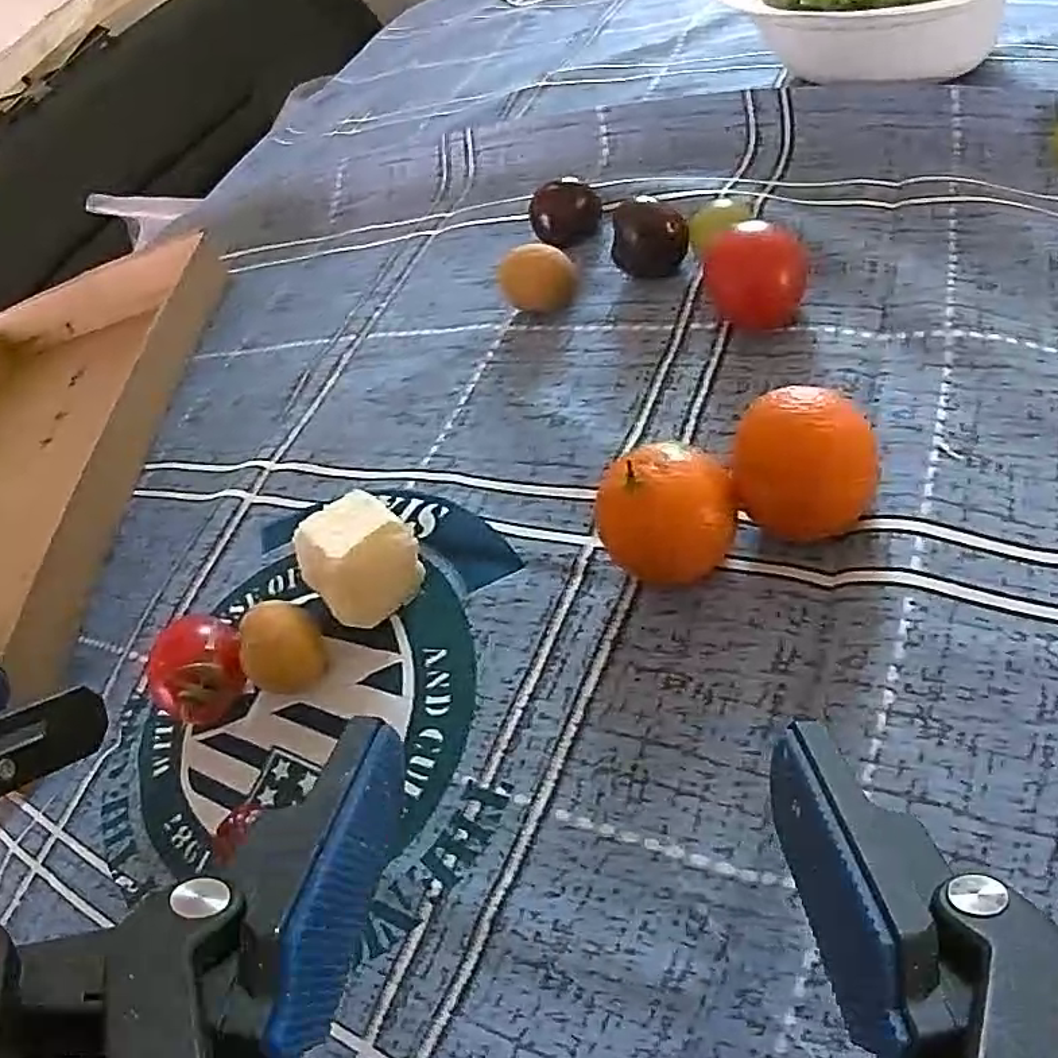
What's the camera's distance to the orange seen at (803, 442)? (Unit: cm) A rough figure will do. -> 18 cm from the camera.
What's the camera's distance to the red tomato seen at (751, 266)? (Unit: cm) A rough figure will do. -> 24 cm from the camera.
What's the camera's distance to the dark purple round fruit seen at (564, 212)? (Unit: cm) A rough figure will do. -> 31 cm from the camera.
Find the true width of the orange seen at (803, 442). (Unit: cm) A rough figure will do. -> Something like 3 cm.
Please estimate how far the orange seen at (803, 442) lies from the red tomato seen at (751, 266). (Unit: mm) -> My estimate is 80 mm.
